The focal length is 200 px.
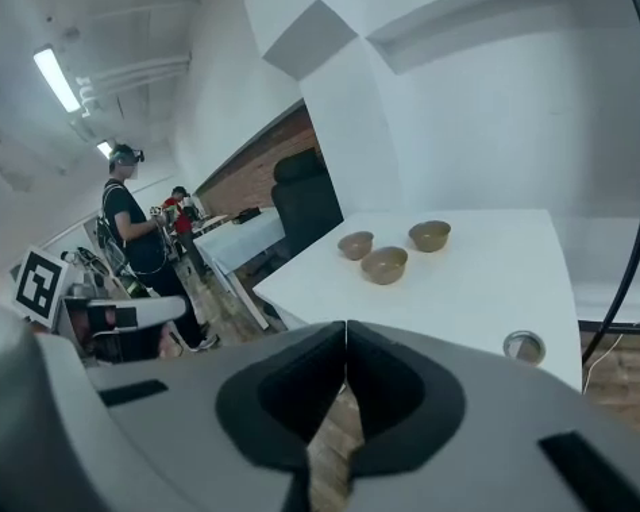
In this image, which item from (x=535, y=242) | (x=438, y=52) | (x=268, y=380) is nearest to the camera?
(x=268, y=380)

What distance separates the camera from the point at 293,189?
122.3 cm

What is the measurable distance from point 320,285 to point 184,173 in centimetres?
518.5

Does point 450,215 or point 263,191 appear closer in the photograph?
point 450,215

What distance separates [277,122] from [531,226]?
1.465 meters

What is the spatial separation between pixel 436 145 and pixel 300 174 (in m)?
0.778

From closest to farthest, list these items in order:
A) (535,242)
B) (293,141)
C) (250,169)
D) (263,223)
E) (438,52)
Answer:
1. (535,242)
2. (438,52)
3. (293,141)
4. (263,223)
5. (250,169)

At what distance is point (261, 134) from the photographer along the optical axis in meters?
1.415

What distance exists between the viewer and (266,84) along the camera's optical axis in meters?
0.993

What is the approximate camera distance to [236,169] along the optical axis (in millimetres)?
2188

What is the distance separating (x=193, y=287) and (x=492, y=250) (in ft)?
11.919

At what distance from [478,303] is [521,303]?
3.11 inches

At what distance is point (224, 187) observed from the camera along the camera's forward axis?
9.142 feet

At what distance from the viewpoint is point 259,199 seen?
6.938 feet

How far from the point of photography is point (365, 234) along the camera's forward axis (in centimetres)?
61.8

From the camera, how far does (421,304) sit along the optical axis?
0.373m

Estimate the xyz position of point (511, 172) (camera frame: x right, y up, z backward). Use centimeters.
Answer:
(69.4, 28.4, -51.4)

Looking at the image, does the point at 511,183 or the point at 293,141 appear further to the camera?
the point at 293,141

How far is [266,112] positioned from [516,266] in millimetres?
1477

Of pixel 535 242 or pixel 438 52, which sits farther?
pixel 438 52

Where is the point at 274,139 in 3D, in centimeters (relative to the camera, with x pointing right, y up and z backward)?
(-36.9, 87.7, -141.2)

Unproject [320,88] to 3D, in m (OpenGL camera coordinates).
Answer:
(-0.017, 0.719, -0.711)

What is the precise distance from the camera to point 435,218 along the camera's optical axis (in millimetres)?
626
